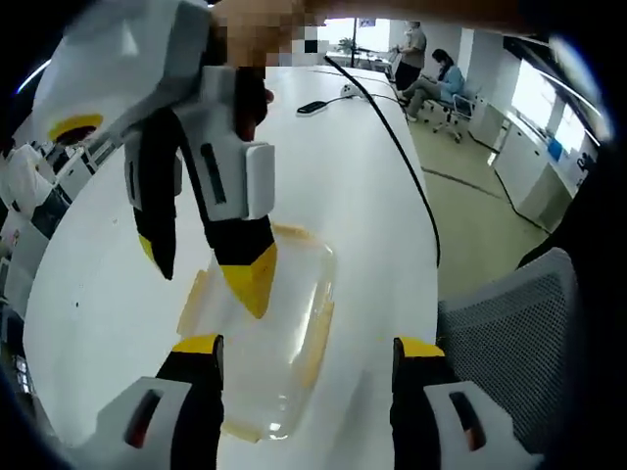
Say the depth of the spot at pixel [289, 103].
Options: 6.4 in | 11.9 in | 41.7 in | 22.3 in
22.3 in

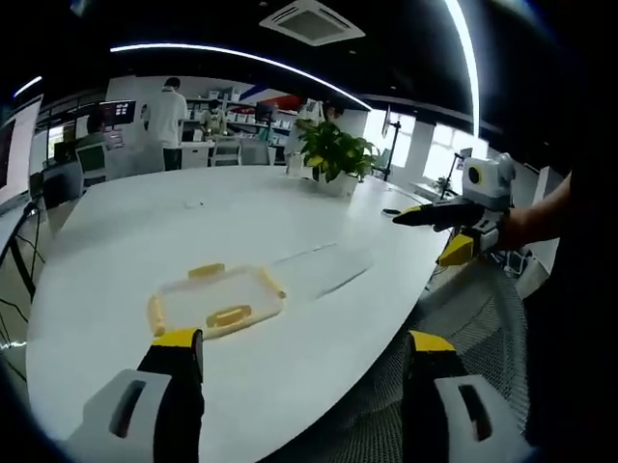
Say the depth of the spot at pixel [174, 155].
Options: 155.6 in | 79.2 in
79.2 in

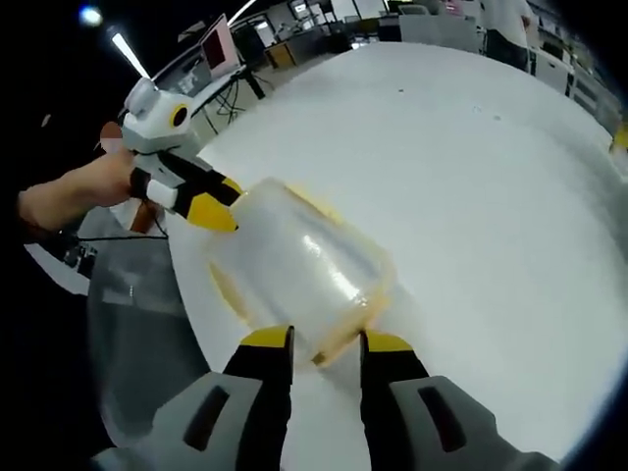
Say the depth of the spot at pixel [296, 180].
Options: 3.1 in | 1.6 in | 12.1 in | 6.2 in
12.1 in

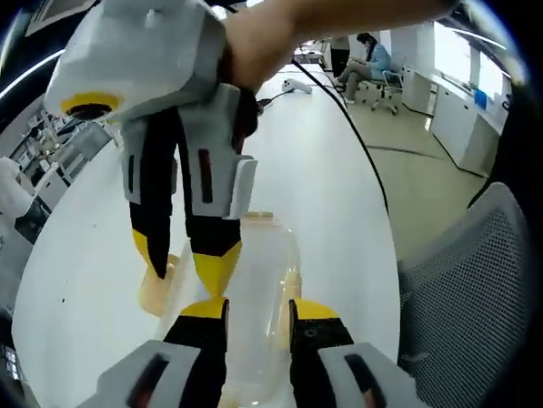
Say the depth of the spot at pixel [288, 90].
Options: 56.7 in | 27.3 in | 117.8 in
27.3 in

